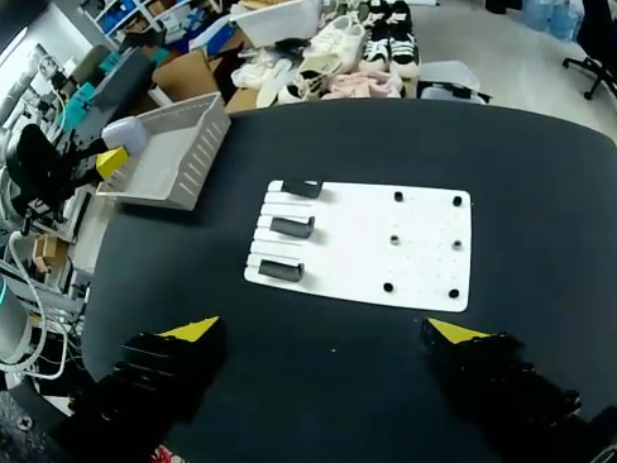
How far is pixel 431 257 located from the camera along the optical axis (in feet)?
0.987

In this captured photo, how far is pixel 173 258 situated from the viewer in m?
0.444

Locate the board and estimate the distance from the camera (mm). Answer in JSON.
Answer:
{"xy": [357, 240], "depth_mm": 340}

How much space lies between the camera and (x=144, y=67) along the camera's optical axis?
3.365 feet

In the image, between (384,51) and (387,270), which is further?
(384,51)

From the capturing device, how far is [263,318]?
0.352 meters

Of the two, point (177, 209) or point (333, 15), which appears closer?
point (177, 209)

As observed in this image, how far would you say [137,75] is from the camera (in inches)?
39.50

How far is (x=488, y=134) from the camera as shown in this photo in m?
0.334

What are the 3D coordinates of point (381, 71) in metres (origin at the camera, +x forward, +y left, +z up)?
(0.745, -0.234, 0.530)

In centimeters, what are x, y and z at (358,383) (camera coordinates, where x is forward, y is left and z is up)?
(28.4, -5.8, -18.7)

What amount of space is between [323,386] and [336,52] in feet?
3.128

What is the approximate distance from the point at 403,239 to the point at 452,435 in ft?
0.878

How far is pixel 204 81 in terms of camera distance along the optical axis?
51.42 inches

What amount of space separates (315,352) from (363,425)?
0.117 m

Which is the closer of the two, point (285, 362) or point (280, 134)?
point (285, 362)

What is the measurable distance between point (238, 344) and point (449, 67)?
5.958ft

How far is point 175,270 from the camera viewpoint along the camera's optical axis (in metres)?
0.434
